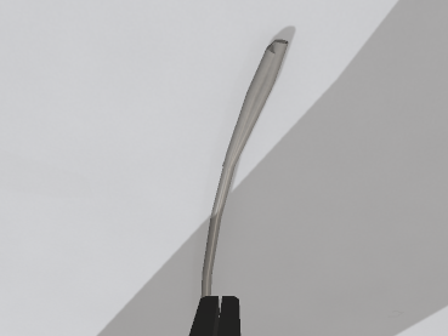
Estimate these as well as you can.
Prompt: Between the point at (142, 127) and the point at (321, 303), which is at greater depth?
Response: The more distant is the point at (321, 303).

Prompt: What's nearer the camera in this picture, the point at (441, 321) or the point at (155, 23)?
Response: Should be the point at (155, 23).

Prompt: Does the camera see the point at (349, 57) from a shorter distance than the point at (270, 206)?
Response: Yes

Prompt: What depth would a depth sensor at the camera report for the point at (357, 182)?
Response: The camera is 11.9 cm from the point at (357, 182).

